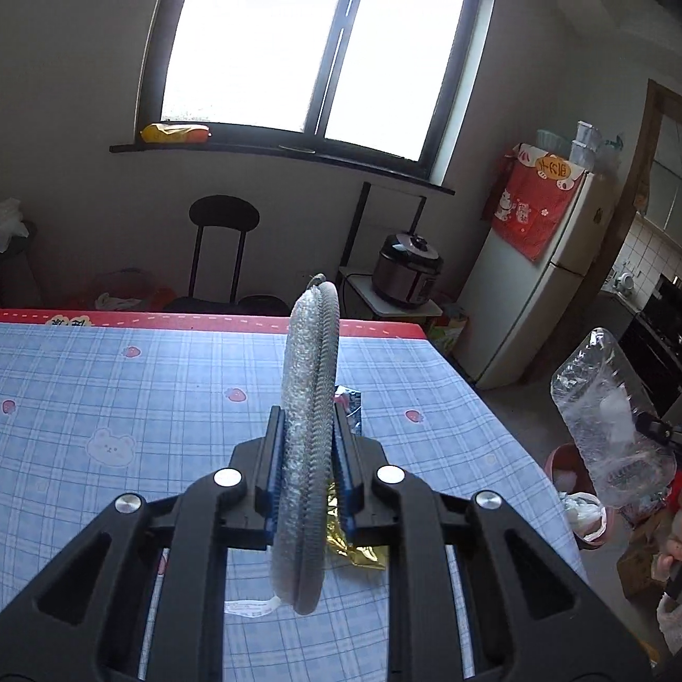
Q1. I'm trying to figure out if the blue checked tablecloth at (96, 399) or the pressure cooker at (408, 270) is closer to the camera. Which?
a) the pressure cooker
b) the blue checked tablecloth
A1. b) the blue checked tablecloth

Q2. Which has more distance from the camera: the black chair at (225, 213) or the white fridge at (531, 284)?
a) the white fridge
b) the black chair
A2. a) the white fridge

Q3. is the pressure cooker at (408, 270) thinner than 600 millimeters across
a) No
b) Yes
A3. b) Yes

